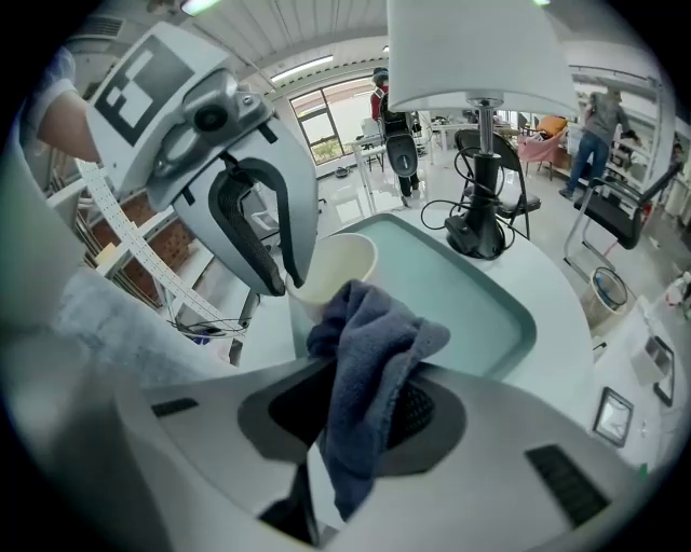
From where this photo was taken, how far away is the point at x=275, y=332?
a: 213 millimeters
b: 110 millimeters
a: 213 millimeters
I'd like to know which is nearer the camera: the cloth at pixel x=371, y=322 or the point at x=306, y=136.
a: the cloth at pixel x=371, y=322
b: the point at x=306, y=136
a: the cloth at pixel x=371, y=322
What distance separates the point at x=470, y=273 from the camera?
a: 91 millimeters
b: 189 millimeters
b: 189 millimeters
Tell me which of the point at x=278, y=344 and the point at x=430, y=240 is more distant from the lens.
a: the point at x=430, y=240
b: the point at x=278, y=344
a: the point at x=430, y=240
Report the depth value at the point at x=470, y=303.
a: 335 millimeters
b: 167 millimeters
b: 167 millimeters
